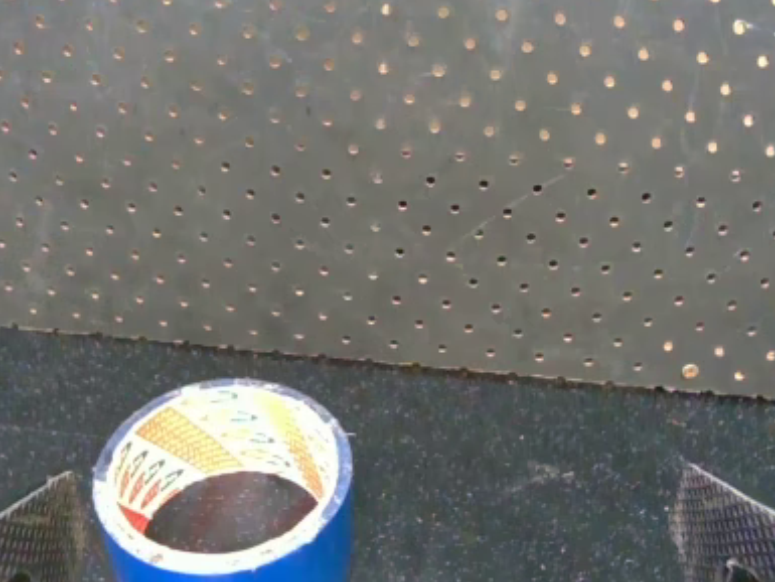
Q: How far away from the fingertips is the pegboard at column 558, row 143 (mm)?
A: About 239 mm from the pegboard at column 558, row 143.
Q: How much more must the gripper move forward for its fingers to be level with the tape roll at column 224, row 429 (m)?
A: About 0.141 m.
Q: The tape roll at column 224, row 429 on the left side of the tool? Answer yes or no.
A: Yes.
